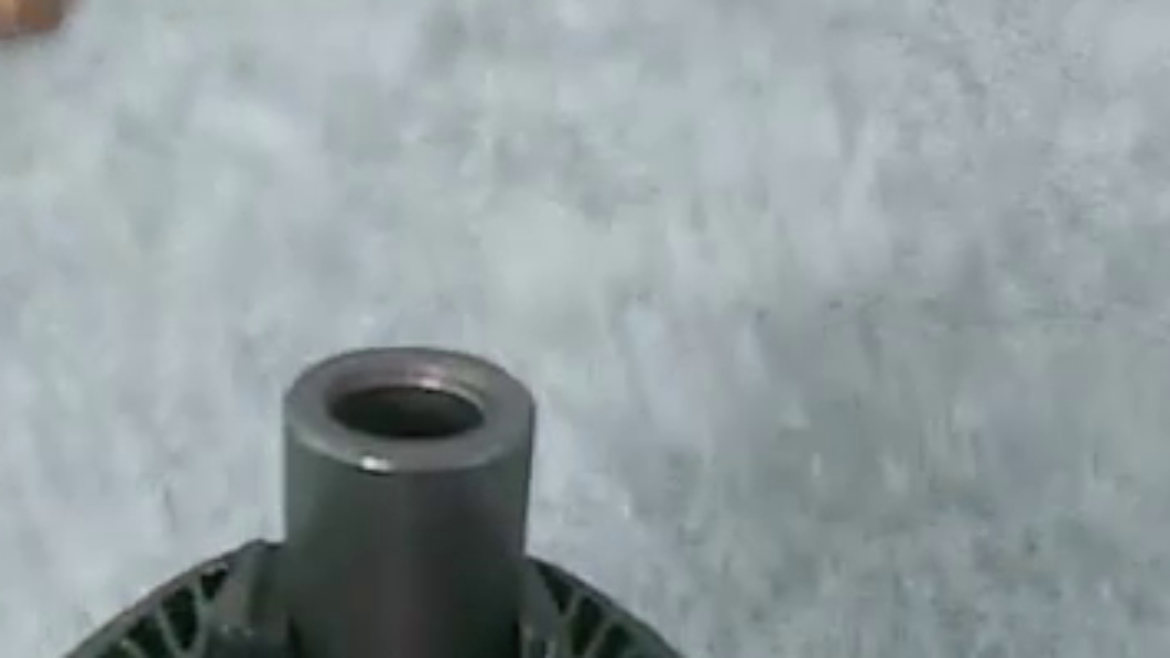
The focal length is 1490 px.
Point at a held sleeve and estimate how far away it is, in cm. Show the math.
Pixel: (404, 550)
Opposite edges: (285, 596), (520, 596)
Span in pixels = 520 - 285 = 235 px
True span ~ 1.9 cm
Depth = focal length * true span / span in pixels = 1490 * 1.9 / 235 = 12.0 cm
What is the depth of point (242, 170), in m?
0.286
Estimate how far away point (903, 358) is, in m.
0.267
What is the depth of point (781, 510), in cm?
25.8
